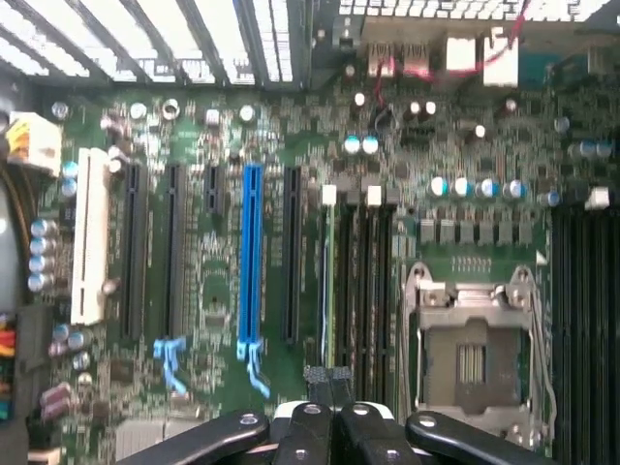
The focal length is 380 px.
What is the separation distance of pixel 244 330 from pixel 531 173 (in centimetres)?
17.2

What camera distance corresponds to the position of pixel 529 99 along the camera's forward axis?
0.205 meters

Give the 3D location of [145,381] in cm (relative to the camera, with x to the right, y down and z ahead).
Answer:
(-8.5, 7.5, 19.6)

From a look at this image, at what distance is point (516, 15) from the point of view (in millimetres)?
166

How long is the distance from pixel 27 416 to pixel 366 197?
0.192 m

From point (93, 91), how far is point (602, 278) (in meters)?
0.289

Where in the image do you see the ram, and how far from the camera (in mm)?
(329, 281), 193 mm

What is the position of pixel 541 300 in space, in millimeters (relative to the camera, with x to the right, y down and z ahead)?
(123, 34, 201)

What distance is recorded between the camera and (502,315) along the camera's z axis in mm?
193

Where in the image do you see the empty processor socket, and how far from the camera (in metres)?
[472, 358], 0.197 metres

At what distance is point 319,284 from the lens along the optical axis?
198 mm

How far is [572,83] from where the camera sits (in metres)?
0.198

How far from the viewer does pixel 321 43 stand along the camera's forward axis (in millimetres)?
186

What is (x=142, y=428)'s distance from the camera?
0.191 meters

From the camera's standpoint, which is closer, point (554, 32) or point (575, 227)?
point (554, 32)

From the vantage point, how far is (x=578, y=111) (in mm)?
206

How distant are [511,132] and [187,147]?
174mm

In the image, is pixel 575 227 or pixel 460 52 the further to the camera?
pixel 575 227
